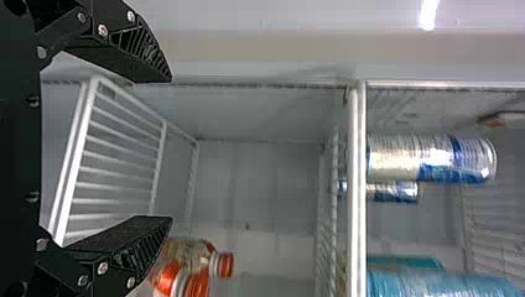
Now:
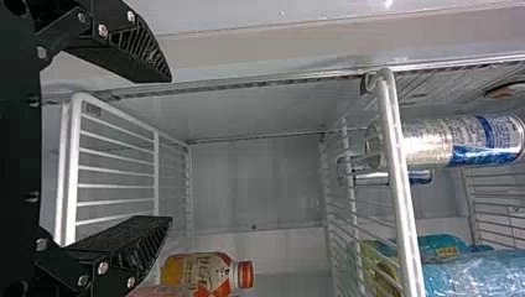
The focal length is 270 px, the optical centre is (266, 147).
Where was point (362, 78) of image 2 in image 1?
[344, 90]
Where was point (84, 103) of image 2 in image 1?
[101, 85]
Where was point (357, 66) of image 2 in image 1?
[339, 77]
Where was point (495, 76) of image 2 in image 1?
[480, 102]
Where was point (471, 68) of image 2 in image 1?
[452, 91]
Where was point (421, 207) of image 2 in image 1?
[412, 230]
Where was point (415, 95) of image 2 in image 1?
[406, 114]
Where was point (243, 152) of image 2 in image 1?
[246, 154]
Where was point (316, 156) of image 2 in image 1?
[315, 166]
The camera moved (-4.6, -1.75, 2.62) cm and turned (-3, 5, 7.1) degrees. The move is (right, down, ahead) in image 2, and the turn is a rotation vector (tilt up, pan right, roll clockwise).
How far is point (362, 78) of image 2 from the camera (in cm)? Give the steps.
Same point in image 1: (344, 90)
Lens distortion: small
With the camera's turn undone = (344, 90) rotated by (3, -5, -7.1) degrees = (312, 69)
Parallax in x = 312 − 362 = -50 px
Pixels from centre = 312 − 266 = 46 px
Depth = (focal length × move right − pixels from centre × move ahead) / parallax = (270 × (-4.6) − 46 × 2.62) / (-50) = (-1242 − 120.52) / (-50) = -1362.52 / (-50) = 27.3 cm
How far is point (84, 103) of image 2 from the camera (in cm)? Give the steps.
Same point in image 1: (101, 85)
Lens distortion: small
With the camera's turn undone = (101, 85) rotated by (3, -5, -7.1) degrees = (56, 90)
Parallax in x = 56 − 84 = -28 px
Pixels from centre = 56 − 266 = -210 px
Depth = (focal length × move right − pixels from centre × move ahead) / parallax = (270 × (-4.6) − (-210) × 2.62) / (-28) = (-1242 − (-550.2)) / (-28) = -691.8 / (-28) = 24.7 cm
